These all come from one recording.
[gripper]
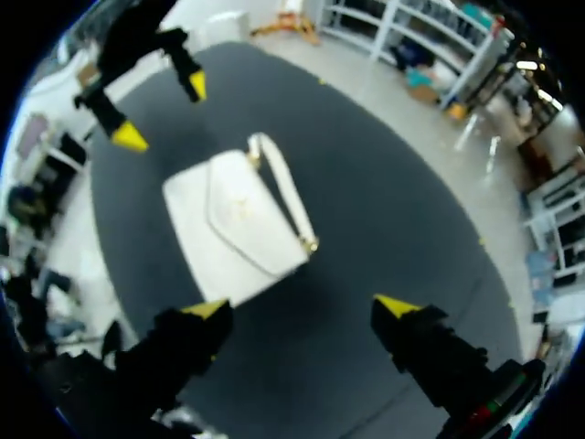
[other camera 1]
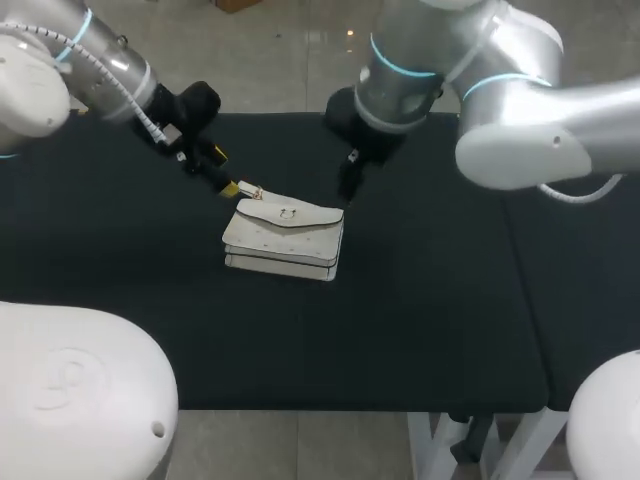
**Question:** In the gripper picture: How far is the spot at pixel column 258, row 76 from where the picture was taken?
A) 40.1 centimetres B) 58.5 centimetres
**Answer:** A

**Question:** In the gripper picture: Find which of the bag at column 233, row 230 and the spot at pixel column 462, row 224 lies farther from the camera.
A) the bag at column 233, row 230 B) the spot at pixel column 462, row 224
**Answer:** B

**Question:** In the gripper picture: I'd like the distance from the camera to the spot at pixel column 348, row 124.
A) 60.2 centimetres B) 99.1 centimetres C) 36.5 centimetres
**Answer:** C

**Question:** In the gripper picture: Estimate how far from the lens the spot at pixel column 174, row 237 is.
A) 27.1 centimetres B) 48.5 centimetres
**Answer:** A

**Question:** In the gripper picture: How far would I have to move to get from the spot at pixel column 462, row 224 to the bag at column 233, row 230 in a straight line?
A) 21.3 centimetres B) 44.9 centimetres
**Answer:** B

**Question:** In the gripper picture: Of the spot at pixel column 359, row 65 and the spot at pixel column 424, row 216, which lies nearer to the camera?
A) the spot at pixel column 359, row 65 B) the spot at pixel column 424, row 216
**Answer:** B

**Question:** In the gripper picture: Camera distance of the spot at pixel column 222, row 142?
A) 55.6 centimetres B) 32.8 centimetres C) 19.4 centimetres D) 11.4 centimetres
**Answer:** B

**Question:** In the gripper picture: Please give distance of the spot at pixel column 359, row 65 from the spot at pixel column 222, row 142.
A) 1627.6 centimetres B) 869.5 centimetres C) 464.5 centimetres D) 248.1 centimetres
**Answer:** D

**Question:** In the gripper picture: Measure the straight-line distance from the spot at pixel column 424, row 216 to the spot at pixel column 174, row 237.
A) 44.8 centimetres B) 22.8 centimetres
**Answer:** A

